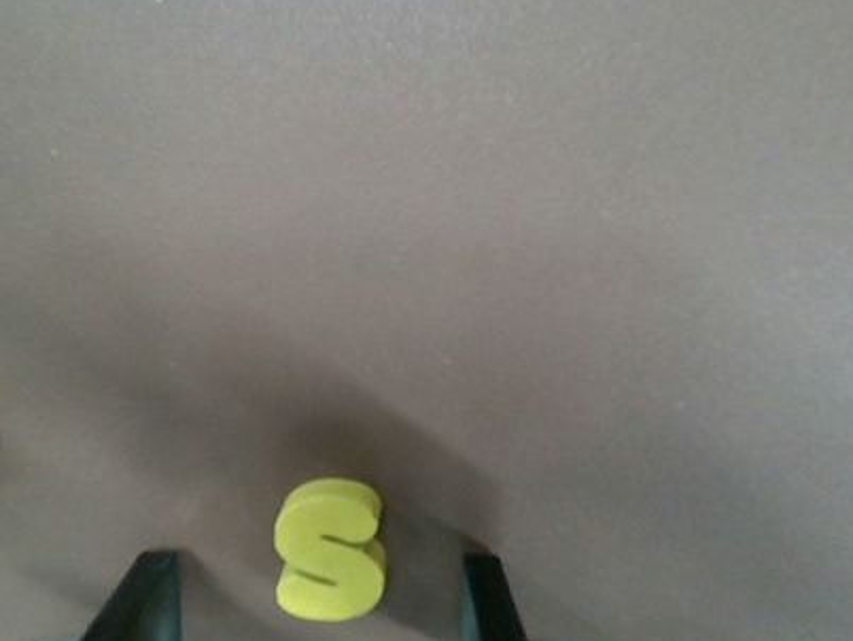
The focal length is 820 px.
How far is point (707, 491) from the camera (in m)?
0.149
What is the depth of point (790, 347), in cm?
14.3
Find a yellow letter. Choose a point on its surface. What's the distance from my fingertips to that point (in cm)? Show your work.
Where the fingertips would meet: pixel (324, 599), depth ≈ 16.4 cm
Yellow letter: pixel (334, 578), depth ≈ 14.8 cm
Ahead = object depth − fingertip depth = 14.8 − 16.4 = -1.6 cm
Right of the fingertips ≈ 0.3 cm
Down from the fingertips ≈ -1.0 cm
Straight-line distance = √(ahead² + right² + down²) = √((-1.6)² + 0.3² + (-1.0)²) = 1.9 cm
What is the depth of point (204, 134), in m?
0.140
